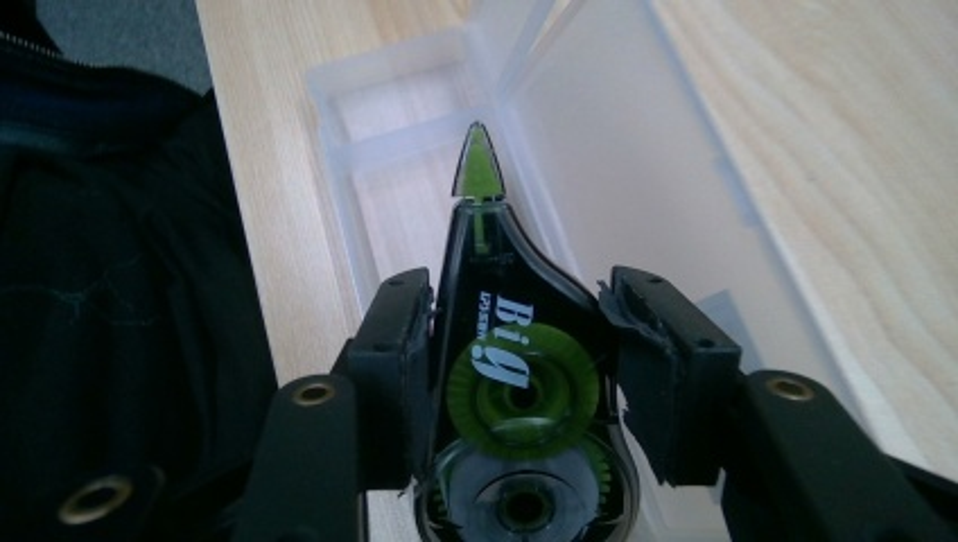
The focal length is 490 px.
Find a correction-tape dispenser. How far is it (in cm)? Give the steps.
Location: (504, 373)
Edges: (435, 330), (613, 336)
Apparent span = sqrt((613 - 435)^2 + (336 - 330)^2) = 178 px
True span: about 3.3 cm
Distance from the camera = focal length * true span / apparent span = 490 * 3.3 / 178 = 9.1 cm
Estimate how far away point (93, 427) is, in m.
0.179
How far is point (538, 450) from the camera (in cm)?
8.7
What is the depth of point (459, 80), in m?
0.226
